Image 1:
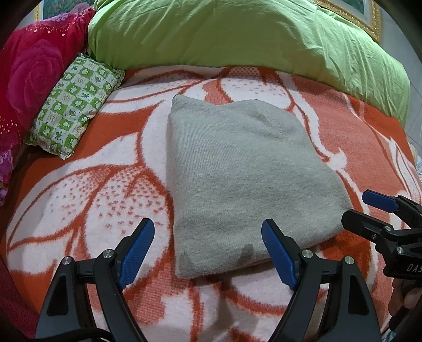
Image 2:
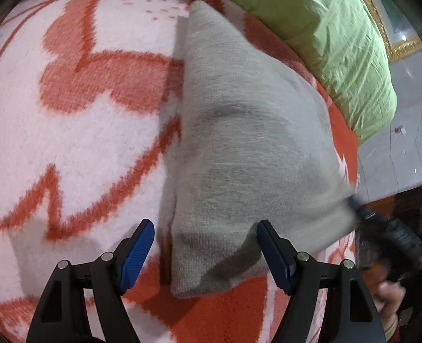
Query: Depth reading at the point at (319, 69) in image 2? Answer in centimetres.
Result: 28.2 centimeters
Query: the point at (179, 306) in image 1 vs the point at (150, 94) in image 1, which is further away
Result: the point at (150, 94) in image 1
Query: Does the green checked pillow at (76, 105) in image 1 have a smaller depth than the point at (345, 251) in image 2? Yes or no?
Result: yes
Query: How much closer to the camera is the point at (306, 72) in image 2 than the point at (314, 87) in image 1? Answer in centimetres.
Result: 7.5 centimeters
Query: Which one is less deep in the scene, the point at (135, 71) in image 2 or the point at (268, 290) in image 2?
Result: the point at (135, 71) in image 2
